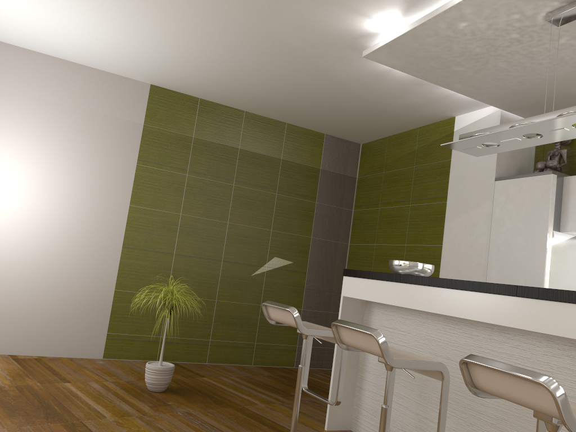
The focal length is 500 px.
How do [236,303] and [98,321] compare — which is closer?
[98,321]

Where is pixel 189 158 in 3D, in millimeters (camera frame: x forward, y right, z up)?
(5225, -1028, 604)

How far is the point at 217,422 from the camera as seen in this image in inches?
131

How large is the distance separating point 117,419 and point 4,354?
192 centimetres

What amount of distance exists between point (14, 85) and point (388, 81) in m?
3.35

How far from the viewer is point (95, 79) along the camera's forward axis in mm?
4841

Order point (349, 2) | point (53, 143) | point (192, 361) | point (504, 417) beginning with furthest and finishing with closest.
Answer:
point (192, 361)
point (53, 143)
point (349, 2)
point (504, 417)

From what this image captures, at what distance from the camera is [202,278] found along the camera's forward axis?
17.2 feet

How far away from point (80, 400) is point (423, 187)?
141 inches

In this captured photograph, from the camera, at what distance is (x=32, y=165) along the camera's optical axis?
4.57m

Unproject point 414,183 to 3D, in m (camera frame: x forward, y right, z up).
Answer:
(5.18, 1.32, 0.34)

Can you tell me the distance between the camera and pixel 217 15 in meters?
3.49

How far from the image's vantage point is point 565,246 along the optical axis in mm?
3805

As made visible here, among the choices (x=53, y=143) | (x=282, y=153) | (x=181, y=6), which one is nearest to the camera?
(x=181, y=6)

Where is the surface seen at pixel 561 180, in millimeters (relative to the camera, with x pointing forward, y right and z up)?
(3821, 2096, 269)

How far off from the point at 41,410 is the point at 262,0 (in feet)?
9.63

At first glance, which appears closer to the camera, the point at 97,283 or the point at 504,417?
the point at 504,417

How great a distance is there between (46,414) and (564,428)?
2833 mm

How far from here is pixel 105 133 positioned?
191 inches

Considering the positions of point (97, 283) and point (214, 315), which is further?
point (214, 315)

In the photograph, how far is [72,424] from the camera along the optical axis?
2921 millimetres

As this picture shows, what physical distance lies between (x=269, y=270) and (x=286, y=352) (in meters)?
0.95

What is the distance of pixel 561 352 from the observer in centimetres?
229
